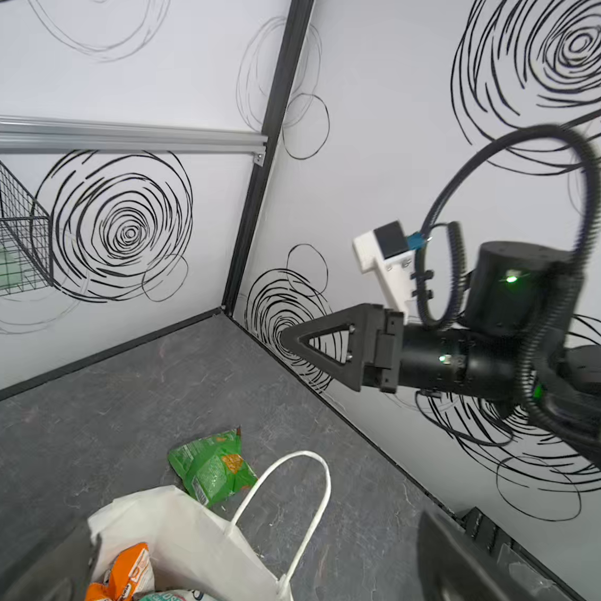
* **the orange snack packet at 118,584 horizontal side vs hand:** left
* **the orange snack packet at 118,584 ahead of fingertips along the gripper's axis:** 16.1 centimetres
